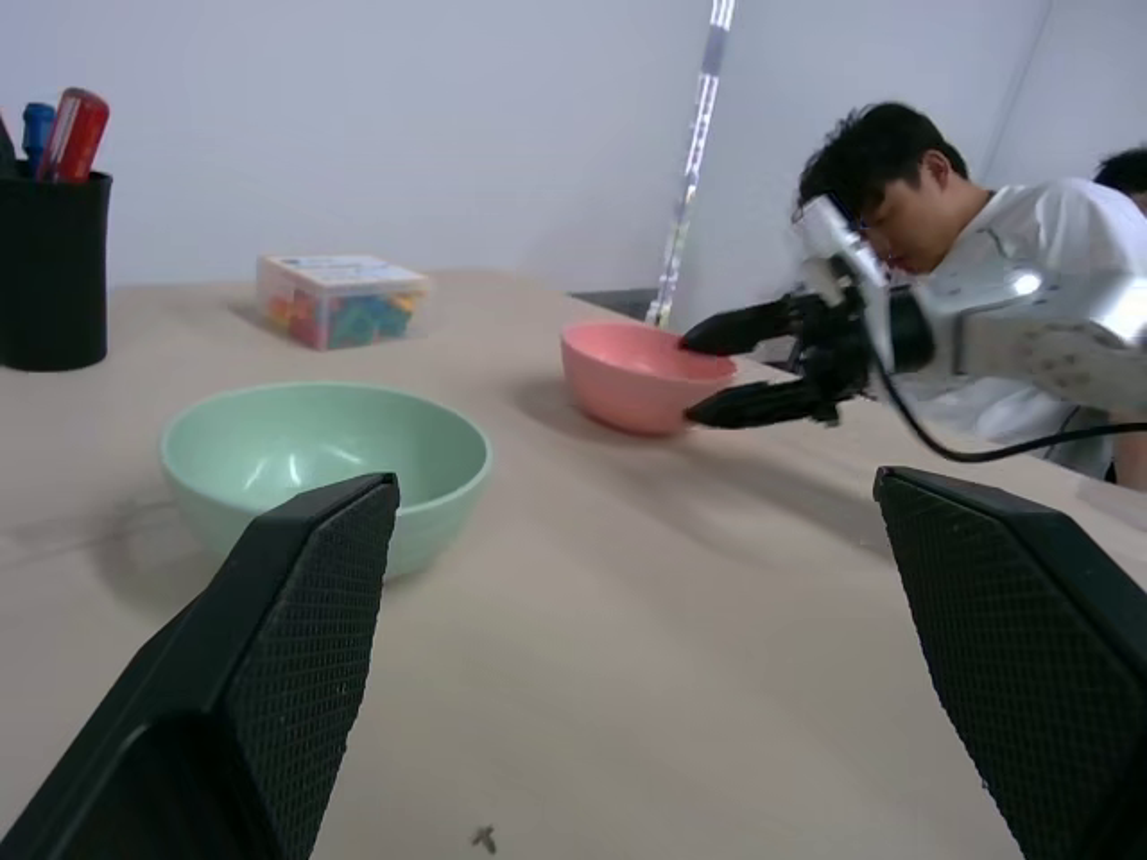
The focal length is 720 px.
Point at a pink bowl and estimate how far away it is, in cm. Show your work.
Position in the image: (631, 377)
Opposite edges: (564, 353), (701, 399)
Span in pixels = sqrt((701 - 564)**2 + (399 - 353)**2) = 145 px
True span ~ 9.8 cm
Distance from the camera = focal length * true span / span in pixels = 720 * 9.8 / 145 = 48.7 cm
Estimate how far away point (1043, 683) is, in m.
0.067
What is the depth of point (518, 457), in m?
0.441
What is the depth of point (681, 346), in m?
0.545
